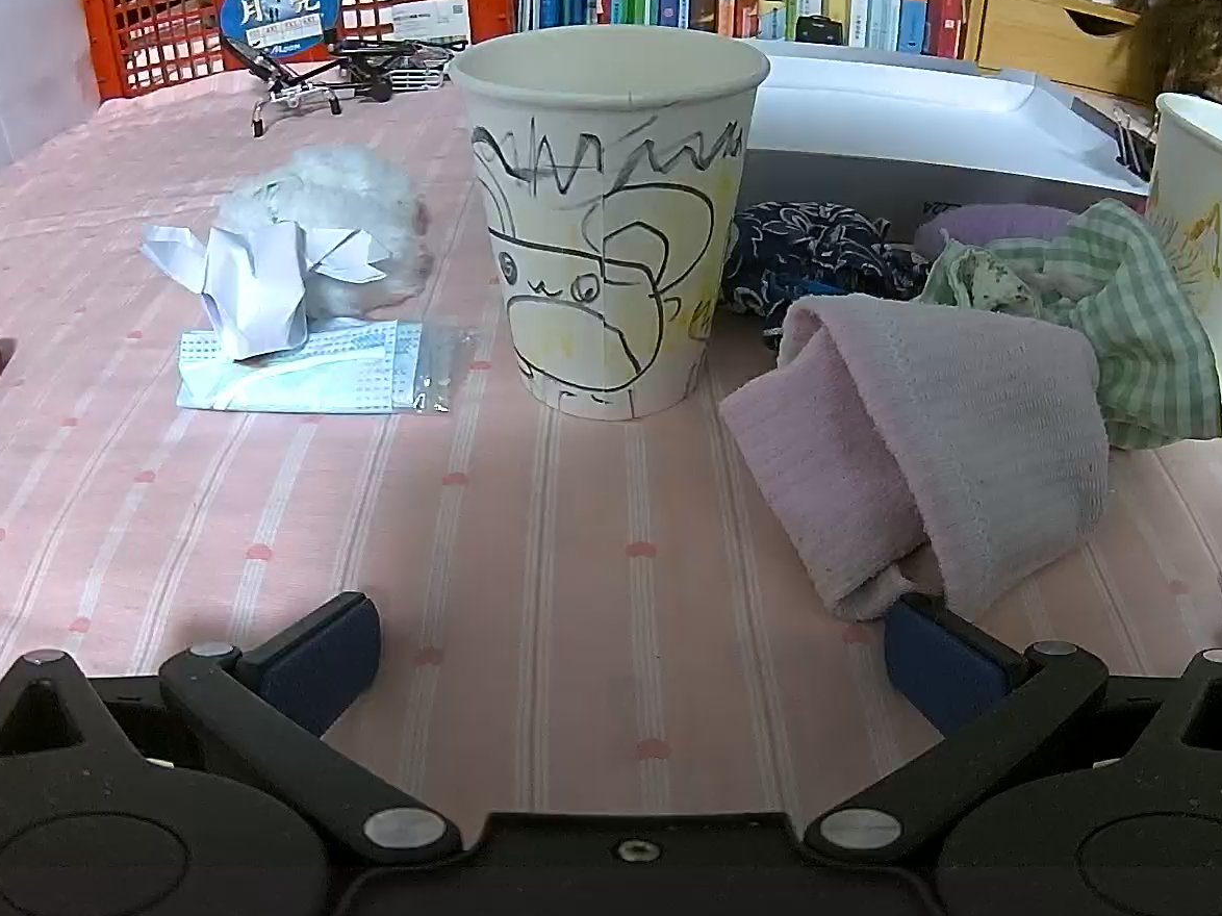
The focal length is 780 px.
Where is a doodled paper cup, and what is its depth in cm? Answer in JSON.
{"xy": [611, 218], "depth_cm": 16.4}
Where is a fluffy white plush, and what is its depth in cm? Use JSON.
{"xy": [351, 199], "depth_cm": 23.5}
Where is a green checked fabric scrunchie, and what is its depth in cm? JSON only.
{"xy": [1130, 323], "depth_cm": 15.6}
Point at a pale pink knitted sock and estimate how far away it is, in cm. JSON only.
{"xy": [933, 447], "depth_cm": 14.7}
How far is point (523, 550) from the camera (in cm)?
16.9
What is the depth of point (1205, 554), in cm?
16.4
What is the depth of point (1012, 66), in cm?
56.2
